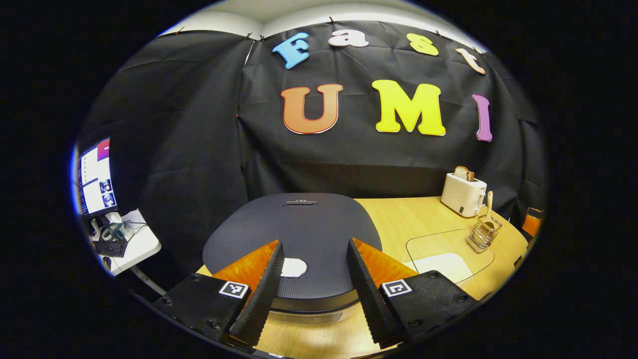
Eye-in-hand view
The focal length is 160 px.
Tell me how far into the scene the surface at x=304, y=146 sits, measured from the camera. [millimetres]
It's about 680 millimetres away.
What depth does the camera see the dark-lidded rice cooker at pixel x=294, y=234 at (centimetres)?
About 16.2 centimetres from the camera.
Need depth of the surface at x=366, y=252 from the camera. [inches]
4.6 inches from the camera.
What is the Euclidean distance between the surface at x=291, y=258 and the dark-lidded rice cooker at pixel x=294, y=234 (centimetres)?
About 3.5 centimetres, straight-line.
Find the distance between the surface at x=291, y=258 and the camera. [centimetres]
About 13.1 centimetres.
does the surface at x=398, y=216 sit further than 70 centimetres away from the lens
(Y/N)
N
